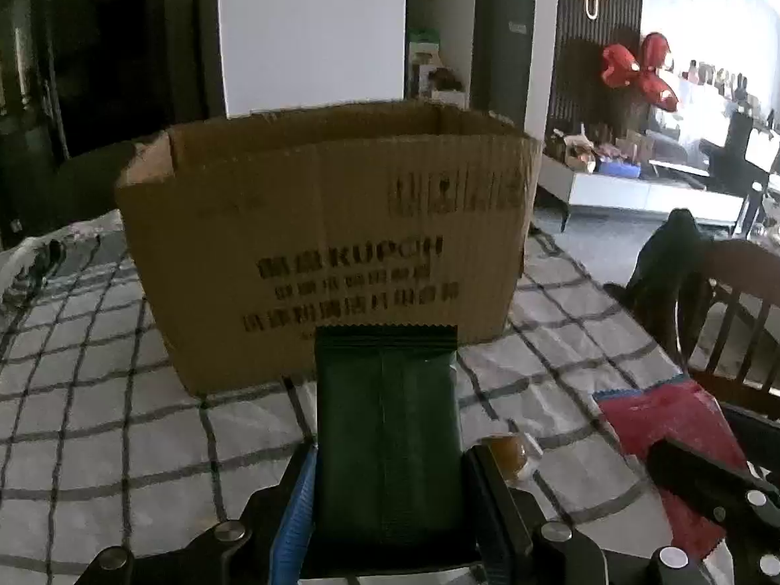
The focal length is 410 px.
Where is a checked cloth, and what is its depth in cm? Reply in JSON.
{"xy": [81, 447], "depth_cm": 20.9}
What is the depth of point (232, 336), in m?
0.222
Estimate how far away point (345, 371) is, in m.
0.135
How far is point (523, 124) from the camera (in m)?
2.274
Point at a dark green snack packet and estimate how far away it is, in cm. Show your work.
Location: (387, 486)
Endpoints: (319, 445), (460, 446)
Apparent size = √((460 − 319)² + (446 − 445)²) = 141 px
True size ≈ 4.2 cm
Distance from the camera = focal length × true size ÷ apparent size = 410 × 4.2 ÷ 141 = 12.2 cm
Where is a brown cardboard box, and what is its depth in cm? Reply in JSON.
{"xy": [265, 229], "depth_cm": 18.5}
